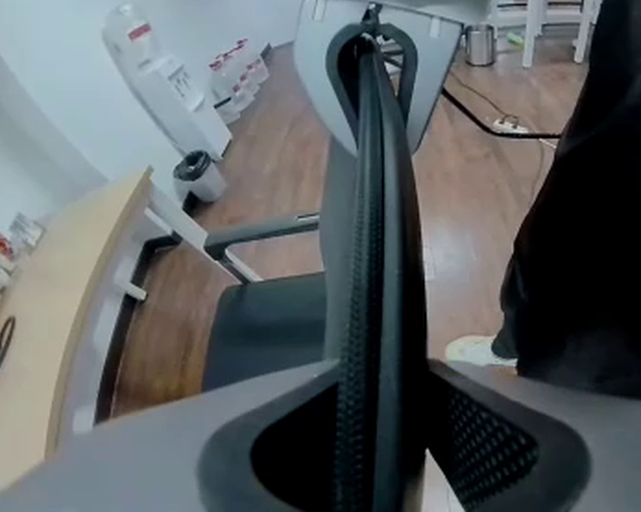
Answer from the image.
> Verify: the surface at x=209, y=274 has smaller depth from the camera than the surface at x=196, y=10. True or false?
True
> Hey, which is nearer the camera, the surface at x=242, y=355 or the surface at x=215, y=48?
The surface at x=242, y=355
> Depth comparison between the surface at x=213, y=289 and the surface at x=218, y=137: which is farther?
The surface at x=218, y=137
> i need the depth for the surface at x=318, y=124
Approximately 1.96 metres
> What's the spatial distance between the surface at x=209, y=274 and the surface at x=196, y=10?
Approximately 2.76 metres
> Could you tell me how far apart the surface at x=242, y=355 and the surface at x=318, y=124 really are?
Approximately 1.75 metres
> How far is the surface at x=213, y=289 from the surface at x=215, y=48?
Approximately 2.70 metres
